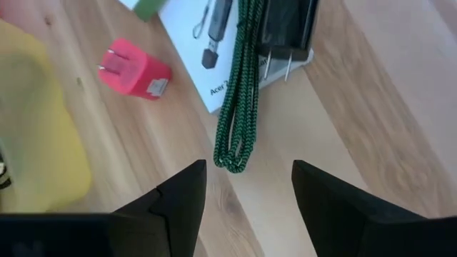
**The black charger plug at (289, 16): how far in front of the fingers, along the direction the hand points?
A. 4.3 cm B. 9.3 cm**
A

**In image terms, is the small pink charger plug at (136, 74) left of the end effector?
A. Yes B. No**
A

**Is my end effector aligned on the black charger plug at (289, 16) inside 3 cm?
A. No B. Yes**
A

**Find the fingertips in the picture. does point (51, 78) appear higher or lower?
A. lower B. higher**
B

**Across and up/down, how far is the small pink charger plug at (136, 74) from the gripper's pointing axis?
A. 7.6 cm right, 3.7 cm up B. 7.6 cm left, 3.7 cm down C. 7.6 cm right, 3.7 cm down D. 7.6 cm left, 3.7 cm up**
D

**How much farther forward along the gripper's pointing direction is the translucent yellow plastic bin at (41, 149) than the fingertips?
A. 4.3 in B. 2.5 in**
B

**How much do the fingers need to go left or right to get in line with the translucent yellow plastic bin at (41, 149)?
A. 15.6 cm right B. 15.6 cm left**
B

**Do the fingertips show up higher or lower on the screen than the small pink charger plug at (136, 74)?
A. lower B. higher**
A

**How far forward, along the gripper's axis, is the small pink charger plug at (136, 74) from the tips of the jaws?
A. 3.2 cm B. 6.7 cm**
B

